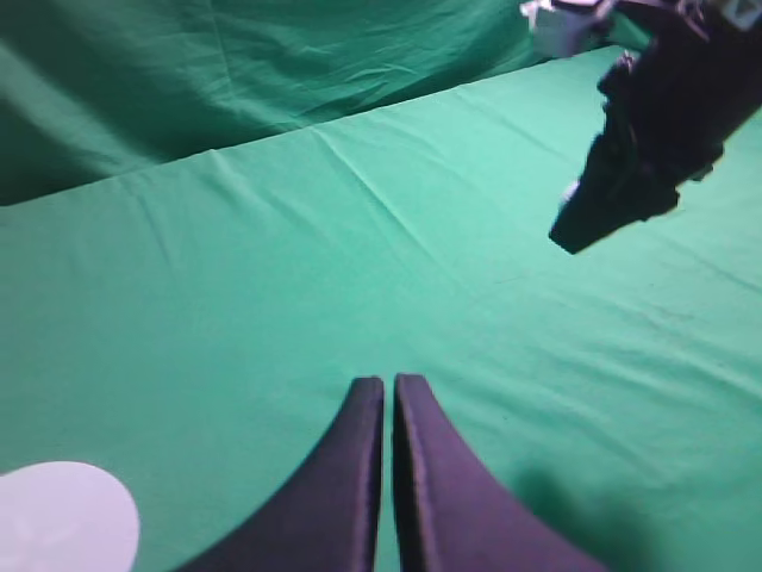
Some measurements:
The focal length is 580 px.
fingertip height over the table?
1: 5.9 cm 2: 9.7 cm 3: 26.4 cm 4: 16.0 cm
3: 26.4 cm

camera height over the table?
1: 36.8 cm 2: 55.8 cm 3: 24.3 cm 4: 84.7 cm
1: 36.8 cm

